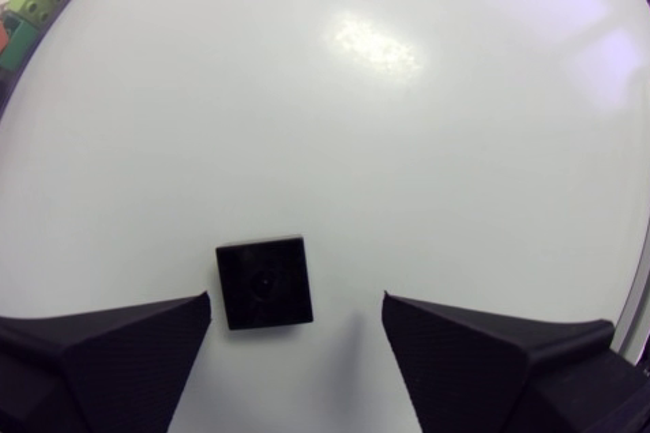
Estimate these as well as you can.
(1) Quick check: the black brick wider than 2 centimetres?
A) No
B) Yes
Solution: B)
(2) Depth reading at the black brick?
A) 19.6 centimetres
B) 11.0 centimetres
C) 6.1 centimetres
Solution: B)
